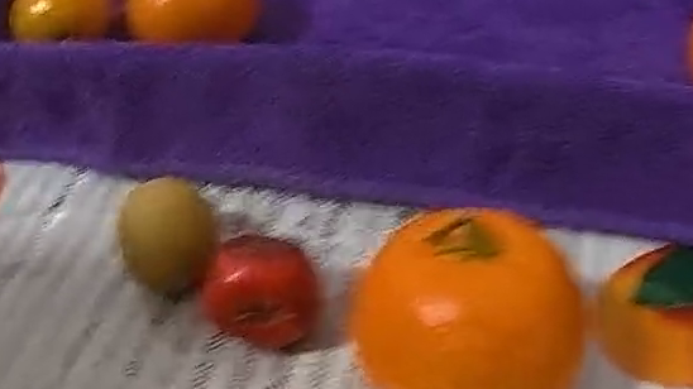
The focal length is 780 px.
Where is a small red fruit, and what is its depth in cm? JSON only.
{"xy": [261, 293], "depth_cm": 15.2}
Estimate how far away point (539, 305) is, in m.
0.124
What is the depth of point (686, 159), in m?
0.156
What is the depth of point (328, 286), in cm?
17.4
